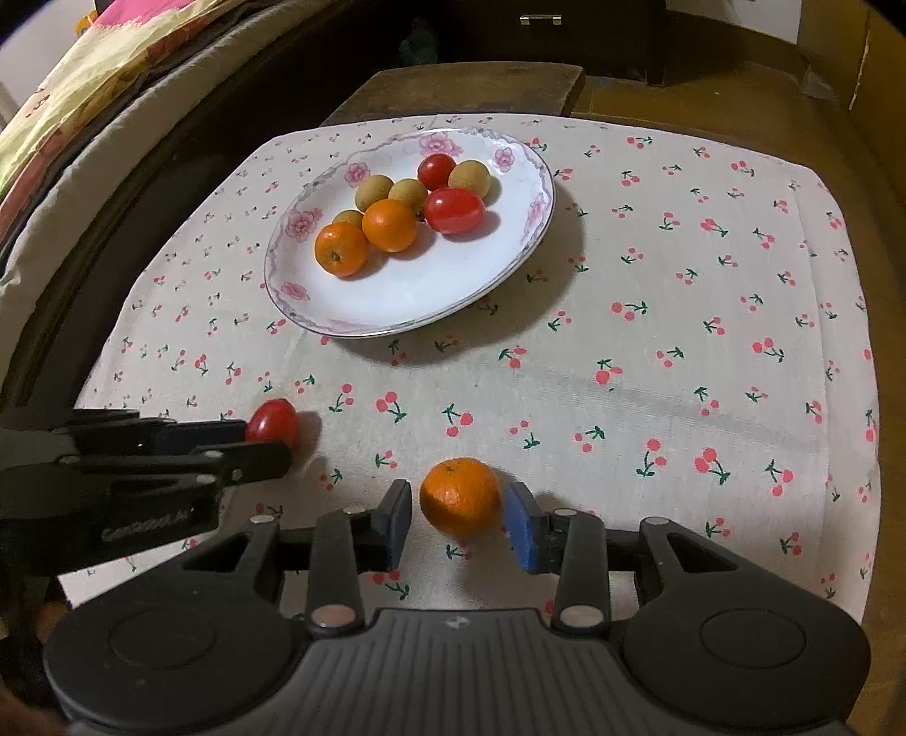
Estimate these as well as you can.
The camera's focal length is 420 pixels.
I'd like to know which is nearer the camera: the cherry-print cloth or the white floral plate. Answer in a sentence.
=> The cherry-print cloth is in front.
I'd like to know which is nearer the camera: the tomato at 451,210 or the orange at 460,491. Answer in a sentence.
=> The orange is in front.
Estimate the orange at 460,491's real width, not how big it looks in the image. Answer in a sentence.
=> I'd say 2.8 centimetres.
